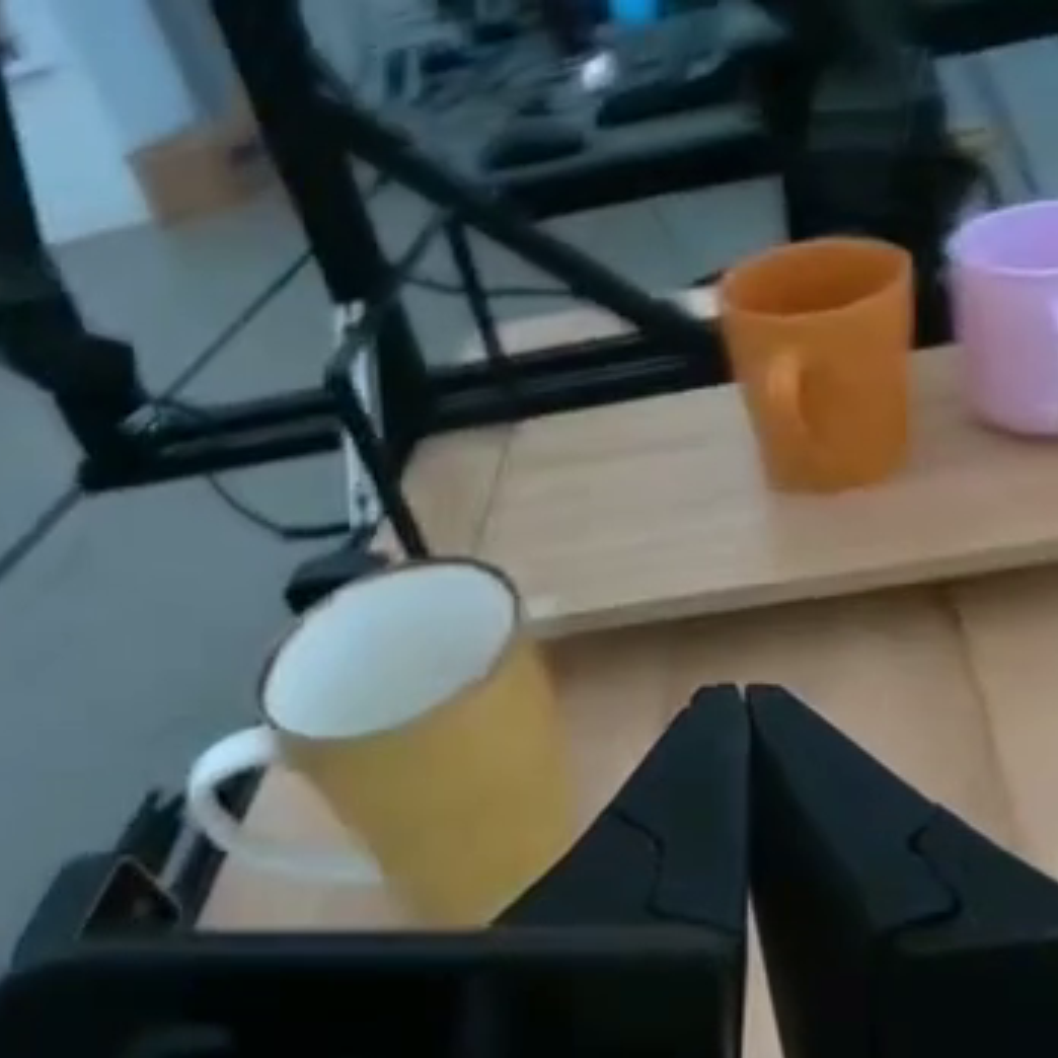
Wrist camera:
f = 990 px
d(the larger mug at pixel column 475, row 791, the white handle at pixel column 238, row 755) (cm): 8.1
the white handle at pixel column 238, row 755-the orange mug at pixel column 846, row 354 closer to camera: white handle
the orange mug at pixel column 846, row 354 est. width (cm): 8.1
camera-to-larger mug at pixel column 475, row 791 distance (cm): 33.3
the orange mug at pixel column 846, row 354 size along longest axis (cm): 11.7
